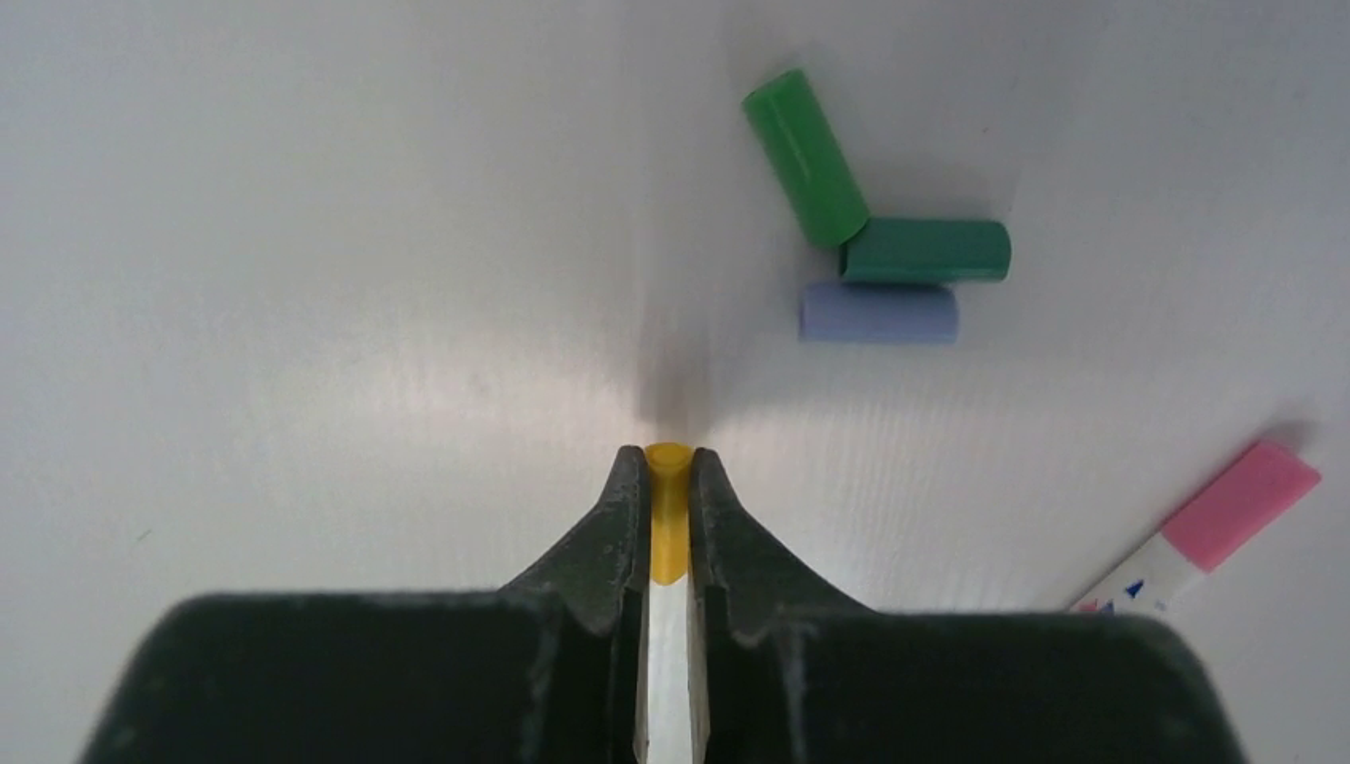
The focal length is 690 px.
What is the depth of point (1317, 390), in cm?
14.1
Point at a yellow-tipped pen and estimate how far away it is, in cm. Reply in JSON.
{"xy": [667, 454], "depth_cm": 13.7}
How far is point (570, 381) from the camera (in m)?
0.153
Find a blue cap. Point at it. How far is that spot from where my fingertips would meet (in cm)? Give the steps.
Where the fingertips would meet: pixel (673, 460), depth ≈ 14.9 cm
Blue cap: pixel (850, 311), depth ≈ 13.2 cm
Forward = object depth − fingertip depth = 13.2 − 14.9 = -1.7 cm
Right of the fingertips ≈ 3.4 cm
Down from the fingertips ≈ -3.1 cm
Total distance = √(forward² + right² + down²) = √((-1.7)² + 3.4² + (-3.1)²) = 4.9 cm
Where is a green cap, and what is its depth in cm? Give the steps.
Location: (780, 107)
Edges: (769, 82), (846, 240)
Apparent span = √((846 − 769)² + (240 − 82)²) = 176 px
Physical span ≈ 3.0 cm
Distance from the camera = focal length × physical span / apparent span = 690 × 3.0 / 176 = 11.8 cm
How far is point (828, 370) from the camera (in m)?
0.147
